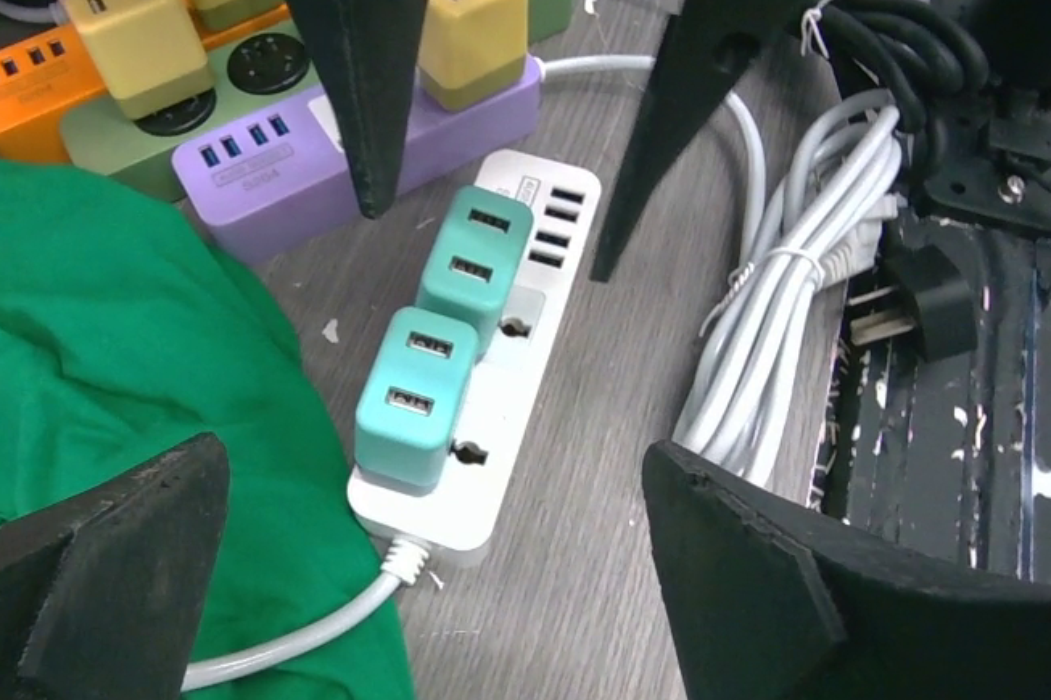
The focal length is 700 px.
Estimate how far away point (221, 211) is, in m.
0.270
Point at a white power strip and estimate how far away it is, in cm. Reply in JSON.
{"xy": [443, 518], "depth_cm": 21.7}
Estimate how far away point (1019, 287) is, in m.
0.281
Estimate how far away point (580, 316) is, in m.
0.282
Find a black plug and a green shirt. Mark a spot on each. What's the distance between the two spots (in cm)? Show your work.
Black plug: pixel (921, 304), depth ~ 24.2 cm
Green shirt: pixel (16, 333), depth ~ 24.3 cm
Difference in the image plane ~ 31.8 cm
Depth difference = 24.3 - 24.2 = 0.1 cm
Straight-line distance = sqrt(difference in the image plane**2 + depth difference**2) = sqrt(31.8**2 + 0.1**2) = 31.8 cm
